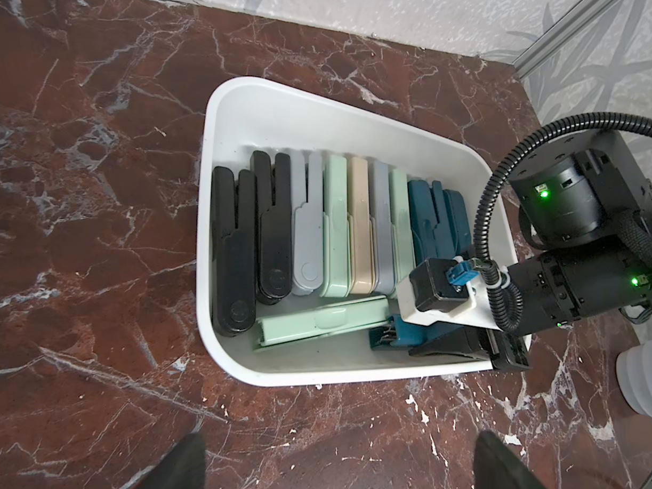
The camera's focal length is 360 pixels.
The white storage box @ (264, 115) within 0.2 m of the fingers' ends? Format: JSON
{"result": false}
